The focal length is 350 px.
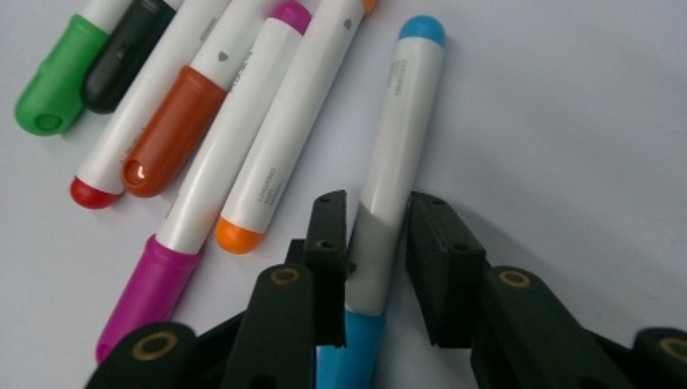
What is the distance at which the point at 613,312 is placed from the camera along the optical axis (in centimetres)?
10.0

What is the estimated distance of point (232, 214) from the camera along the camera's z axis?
0.113 m

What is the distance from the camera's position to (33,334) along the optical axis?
0.455 feet

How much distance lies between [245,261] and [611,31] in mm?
138

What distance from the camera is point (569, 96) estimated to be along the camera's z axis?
10.6 cm

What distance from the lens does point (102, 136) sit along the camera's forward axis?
126mm

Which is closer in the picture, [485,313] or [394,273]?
[485,313]

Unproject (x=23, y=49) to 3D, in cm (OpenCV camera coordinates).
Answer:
(-13.6, -6.2, 15.0)

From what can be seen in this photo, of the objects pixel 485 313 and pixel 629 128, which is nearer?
pixel 485 313

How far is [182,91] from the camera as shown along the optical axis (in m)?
0.121

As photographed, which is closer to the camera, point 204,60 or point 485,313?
point 485,313

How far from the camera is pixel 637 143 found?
10.2 cm

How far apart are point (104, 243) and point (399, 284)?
0.371 feet

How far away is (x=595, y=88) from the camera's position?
0.105 metres

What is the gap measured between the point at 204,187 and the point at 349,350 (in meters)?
0.069

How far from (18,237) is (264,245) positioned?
0.108m

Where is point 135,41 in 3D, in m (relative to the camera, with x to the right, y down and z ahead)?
(-0.076, -0.056, 0.128)

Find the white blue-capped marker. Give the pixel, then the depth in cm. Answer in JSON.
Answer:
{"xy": [397, 136], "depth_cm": 10.8}
